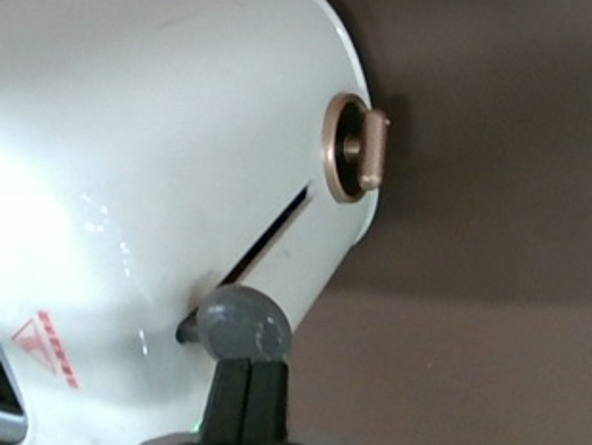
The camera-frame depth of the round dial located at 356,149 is 10.3 inches.
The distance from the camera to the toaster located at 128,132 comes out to 7.2 inches.
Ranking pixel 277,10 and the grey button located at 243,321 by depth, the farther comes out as pixel 277,10.
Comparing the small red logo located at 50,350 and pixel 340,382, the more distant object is pixel 340,382.
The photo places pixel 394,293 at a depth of 13.5 inches.
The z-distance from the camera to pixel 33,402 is 8.1 inches.
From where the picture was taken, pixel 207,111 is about 8.0 inches away.
